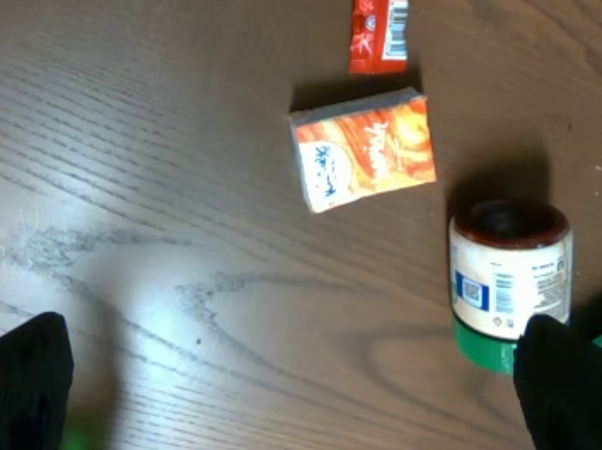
Operator: What distance separates the green lid at <486, 351> from the small orange box at <362, 140> in inches?
Robot: 5.8
Operator: What's the grasp width for the small orange box in inches?
Robot: 2.8
Operator: depth of the small orange box
Answer in inches.
Robot: 11.5
Operator: Say the depth of the green lid at <486, 351>. Answer in inches.
Robot: 12.6
